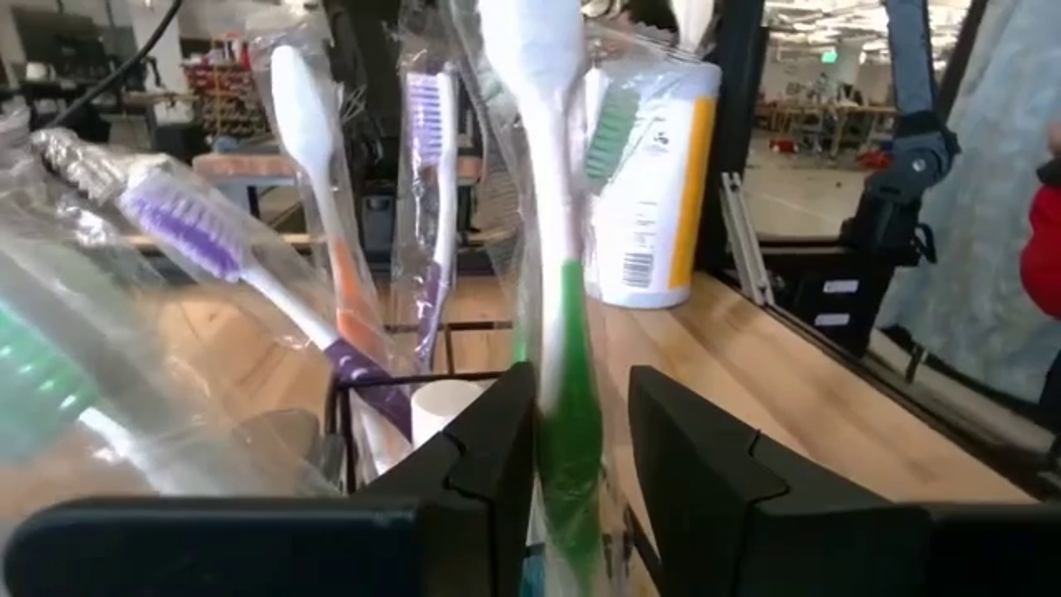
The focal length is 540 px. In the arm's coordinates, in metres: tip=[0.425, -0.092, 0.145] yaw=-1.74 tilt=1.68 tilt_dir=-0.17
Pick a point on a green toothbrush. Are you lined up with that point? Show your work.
Green toothbrush: pixel (561, 359)
Spot straight below the gripper: (583, 396)
Gap right in the picture ≈ -0.005 m
Gap up in the picture ≈ -0.006 m, ignoring height (the point only appears above the landing spot because of the viewpoint)
Picture right, in the arm's axes = (cos(yaw), sin(yaw)) = (cos(-1.74), sin(-1.74)) = (-0.168, -0.986)
Picture up, in the arm's axes = (-sin(yaw), cos(yaw)) = (0.986, -0.168)
Move = gap right * picture right + gap up * picture up = -0.005 * (-0.168, -0.986) + (-0.006) * (0.986, -0.168) = (-0.005, 0.006) m
Target = tip + move = (0.425, -0.092) + (-0.005, 0.006) = (0.420, -0.086) m
Distance to move = sqrt((-0.005)^2 + 0.006^2) = 0.008 m
Lined up (within 0.02 m)? 0.008 < 0.02, so yes
